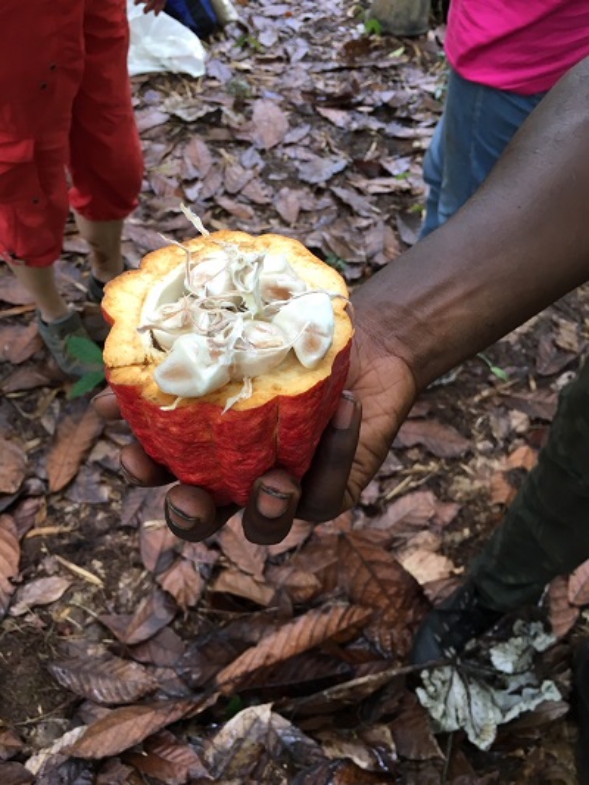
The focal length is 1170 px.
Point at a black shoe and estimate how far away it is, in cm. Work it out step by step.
Location: (452, 626)
Edges: (411, 660), (480, 601)
Span in pixels = √((480 − 411)² + (660 − 601)²) = 91 px
Real span ≈ 10.0 cm
Depth = focal length × real span / span in pixels = 1170 × 10.0 / 91 = 128.6 cm
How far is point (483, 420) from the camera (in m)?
1.589
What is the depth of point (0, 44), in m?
1.187
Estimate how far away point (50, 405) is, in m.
1.555
